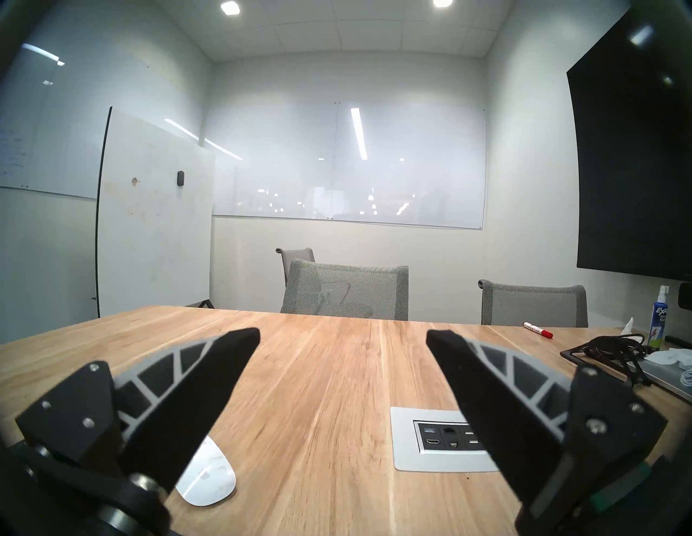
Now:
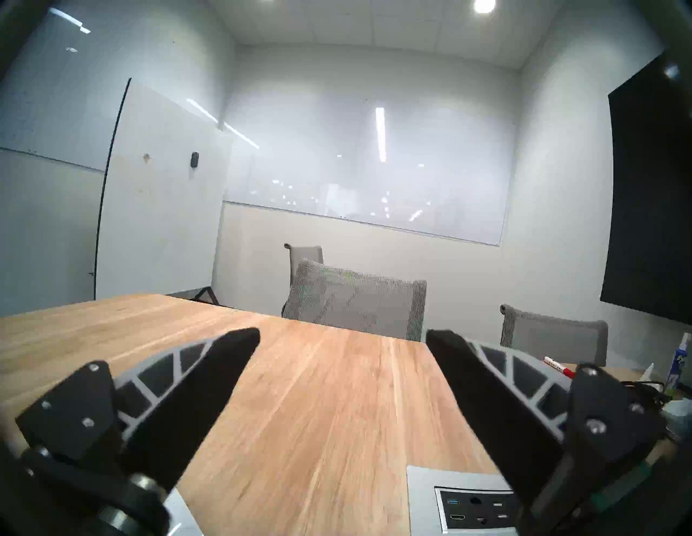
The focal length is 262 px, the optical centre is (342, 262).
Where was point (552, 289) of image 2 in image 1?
[535, 264]
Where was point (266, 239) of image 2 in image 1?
[257, 247]
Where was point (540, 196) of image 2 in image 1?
[514, 177]
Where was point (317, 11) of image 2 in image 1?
[283, 22]
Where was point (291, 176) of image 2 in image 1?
[276, 184]
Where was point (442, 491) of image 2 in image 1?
[420, 423]
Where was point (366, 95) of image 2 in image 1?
[339, 98]
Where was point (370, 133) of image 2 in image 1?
[347, 134]
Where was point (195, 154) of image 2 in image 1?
[180, 172]
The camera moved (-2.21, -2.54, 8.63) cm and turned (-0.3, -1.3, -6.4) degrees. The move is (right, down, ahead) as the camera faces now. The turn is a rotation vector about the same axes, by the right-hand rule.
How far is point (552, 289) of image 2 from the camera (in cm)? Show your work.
Same point in image 1: (535, 264)
Lens distortion: too large to triangulate
Depth ~ 148.7 cm
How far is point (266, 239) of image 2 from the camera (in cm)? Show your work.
Same point in image 1: (257, 247)
Lens distortion: small
Corrected for the turn = (257, 247) rotated by (0.3, 1.3, 6.4) degrees = (266, 237)
Disparity in y = 237 - 239 = -2 px, too small to triangulate
Depth ~ 271.2 cm
